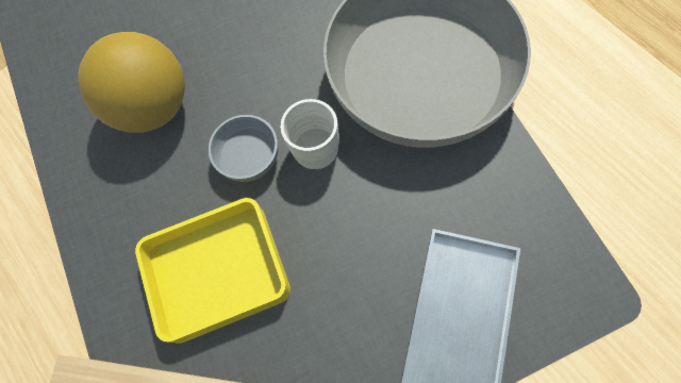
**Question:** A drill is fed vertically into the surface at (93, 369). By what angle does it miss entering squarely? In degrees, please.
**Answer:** 0 deg.

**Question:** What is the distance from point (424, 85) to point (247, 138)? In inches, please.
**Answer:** 6 inches.

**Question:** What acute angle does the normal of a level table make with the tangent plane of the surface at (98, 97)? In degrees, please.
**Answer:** 41 deg.

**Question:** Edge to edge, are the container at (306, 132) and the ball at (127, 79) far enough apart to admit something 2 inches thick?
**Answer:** Yes.

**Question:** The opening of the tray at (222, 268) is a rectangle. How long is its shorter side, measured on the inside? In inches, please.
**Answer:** 3 inches.

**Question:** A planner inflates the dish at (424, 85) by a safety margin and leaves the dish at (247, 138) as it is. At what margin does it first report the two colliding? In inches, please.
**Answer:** 2 inches.

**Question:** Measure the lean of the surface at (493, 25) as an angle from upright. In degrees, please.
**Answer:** 27 deg.

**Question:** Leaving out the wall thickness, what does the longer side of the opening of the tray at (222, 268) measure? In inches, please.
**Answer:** 3 inches.

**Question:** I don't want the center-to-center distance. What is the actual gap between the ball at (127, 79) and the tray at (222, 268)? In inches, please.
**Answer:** 3 inches.

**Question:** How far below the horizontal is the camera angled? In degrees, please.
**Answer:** 70 deg.

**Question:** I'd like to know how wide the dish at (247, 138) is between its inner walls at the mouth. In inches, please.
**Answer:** 2 inches.

